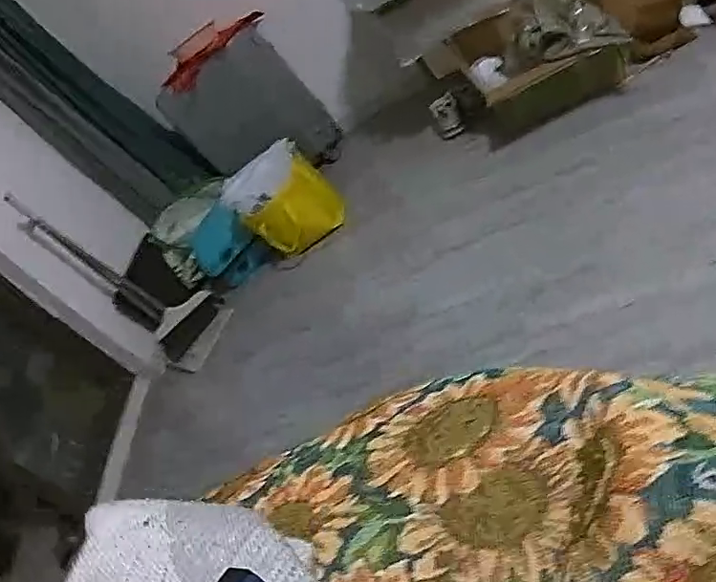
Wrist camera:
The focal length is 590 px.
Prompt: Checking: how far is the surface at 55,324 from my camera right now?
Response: Approximately 2.21 meters.

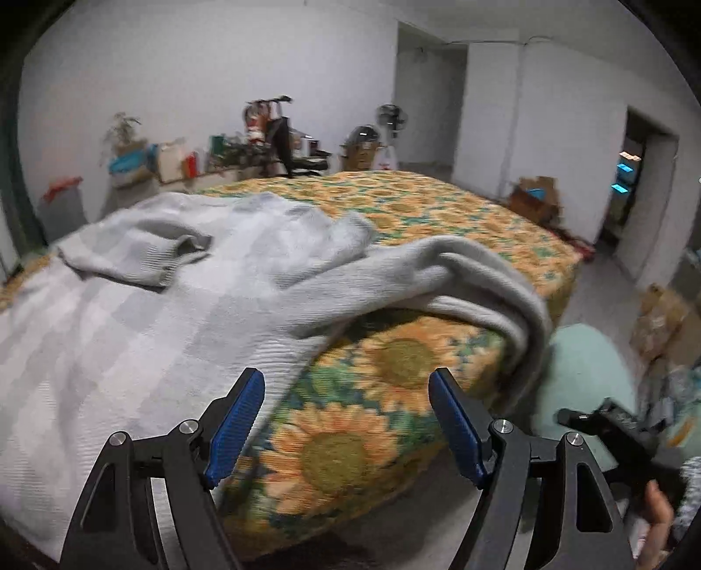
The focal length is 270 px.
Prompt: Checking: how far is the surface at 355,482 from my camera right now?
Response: Approximately 0.15 meters.

